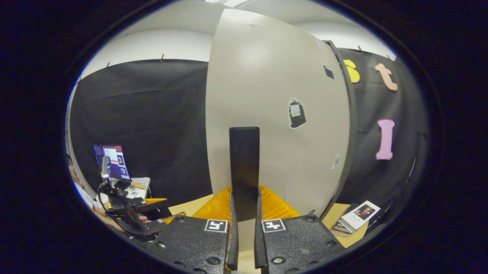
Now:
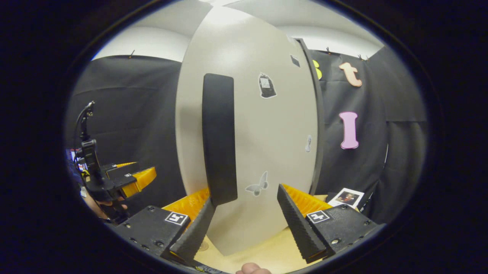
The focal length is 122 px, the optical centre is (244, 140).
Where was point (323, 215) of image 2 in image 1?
on the gripper
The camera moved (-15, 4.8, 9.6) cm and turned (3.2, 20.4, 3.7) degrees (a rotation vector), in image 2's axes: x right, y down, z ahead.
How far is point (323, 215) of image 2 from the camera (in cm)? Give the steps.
In image 1: it moves with the camera, so can't triangulate
Estimated depth: about 6.1 cm
